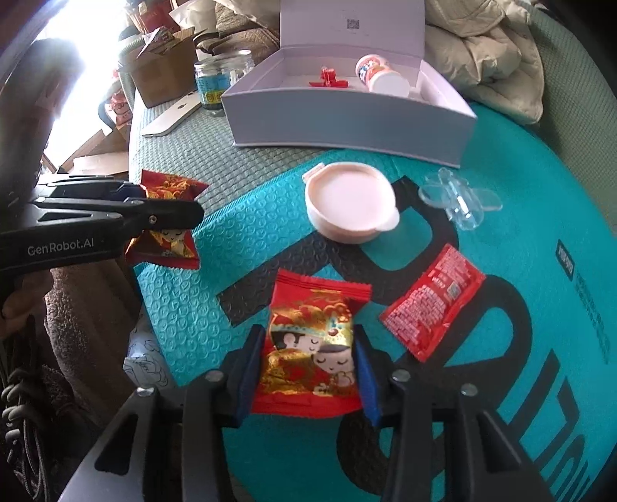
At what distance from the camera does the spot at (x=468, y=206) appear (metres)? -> 0.137 metres.
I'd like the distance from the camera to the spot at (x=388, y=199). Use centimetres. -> 14.1 centimetres.
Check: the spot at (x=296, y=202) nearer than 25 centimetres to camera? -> Yes.
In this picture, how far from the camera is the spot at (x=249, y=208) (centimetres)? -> 16.6 centimetres.
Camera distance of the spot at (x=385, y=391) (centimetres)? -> 6.8 centimetres.
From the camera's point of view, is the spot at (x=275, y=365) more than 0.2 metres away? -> No.
